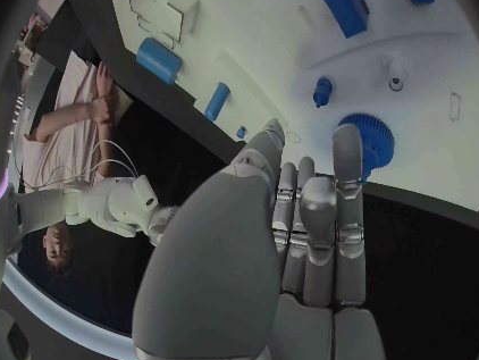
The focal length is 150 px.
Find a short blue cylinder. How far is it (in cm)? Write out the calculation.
Pixel: (221, 93)
Opposite edges: (208, 119), (225, 85)
Size in pixels = √((225 - 208)² + (119 - 85)²) = 38 px
Physical size ≈ 4.0 cm
Depth = focal length · physical size / size in pixels = 150 · 4.0 / 38 = 15.8 cm
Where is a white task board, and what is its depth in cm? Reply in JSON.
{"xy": [275, 42], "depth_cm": 9.9}
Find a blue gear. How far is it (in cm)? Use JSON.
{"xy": [378, 144], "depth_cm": 11.0}
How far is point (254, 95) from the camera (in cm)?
16.6
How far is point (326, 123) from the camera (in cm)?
15.3
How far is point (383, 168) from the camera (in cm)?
14.9
